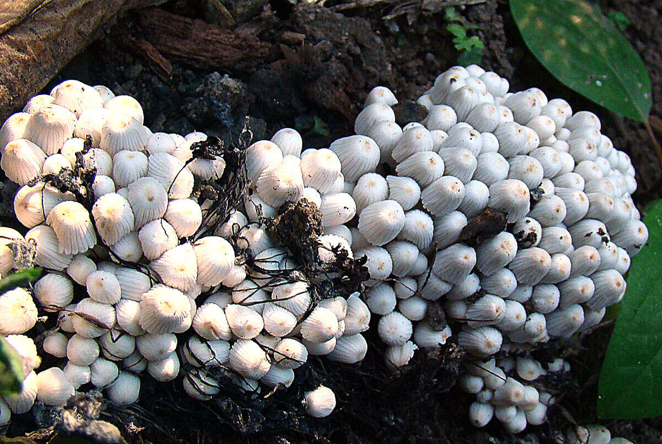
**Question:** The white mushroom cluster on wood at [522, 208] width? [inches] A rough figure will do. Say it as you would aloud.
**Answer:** three inches

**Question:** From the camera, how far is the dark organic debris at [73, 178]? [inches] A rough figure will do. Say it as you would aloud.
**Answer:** six inches

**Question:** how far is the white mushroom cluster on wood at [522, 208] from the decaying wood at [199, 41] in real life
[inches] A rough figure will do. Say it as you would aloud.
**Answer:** three inches

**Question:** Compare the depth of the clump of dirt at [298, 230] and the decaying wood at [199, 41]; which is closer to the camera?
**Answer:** the clump of dirt

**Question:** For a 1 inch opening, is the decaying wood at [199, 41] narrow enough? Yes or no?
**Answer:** yes

